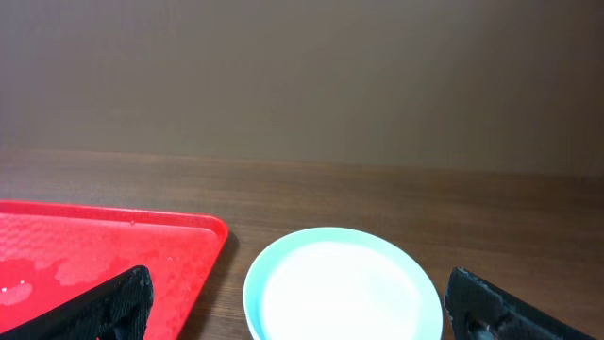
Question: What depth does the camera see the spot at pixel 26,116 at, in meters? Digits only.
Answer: 0.660

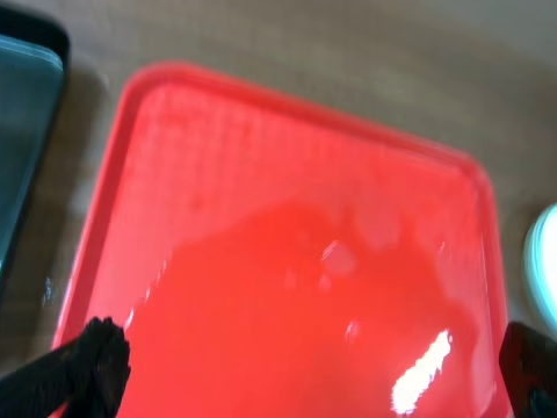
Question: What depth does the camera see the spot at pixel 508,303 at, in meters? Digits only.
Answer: 0.405

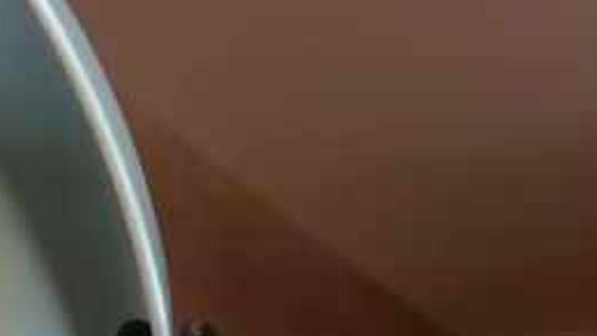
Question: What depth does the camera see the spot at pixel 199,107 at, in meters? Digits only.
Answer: 0.601

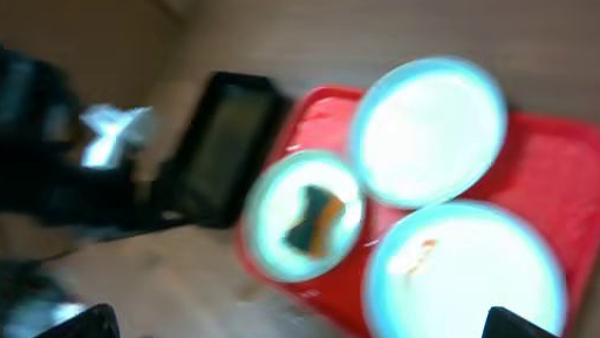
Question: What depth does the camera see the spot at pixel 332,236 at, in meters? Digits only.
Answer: 0.493

